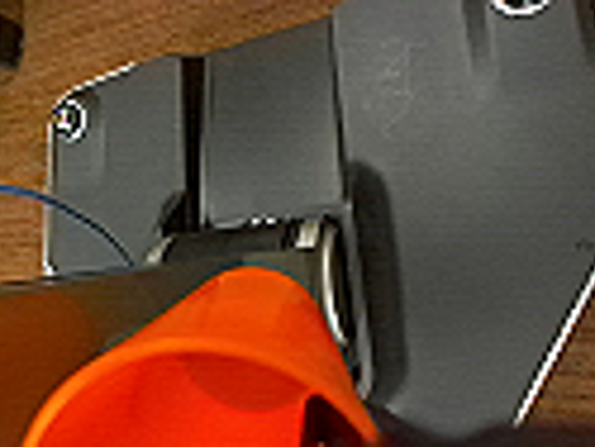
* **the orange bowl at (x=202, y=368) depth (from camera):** 0.175 m.
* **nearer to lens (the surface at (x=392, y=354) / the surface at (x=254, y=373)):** The surface at (x=254, y=373).
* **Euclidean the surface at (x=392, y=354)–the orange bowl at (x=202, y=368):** 0.240 m.
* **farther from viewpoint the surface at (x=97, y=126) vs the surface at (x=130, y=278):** The surface at (x=97, y=126).
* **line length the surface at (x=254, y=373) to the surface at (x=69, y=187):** 0.490 m.
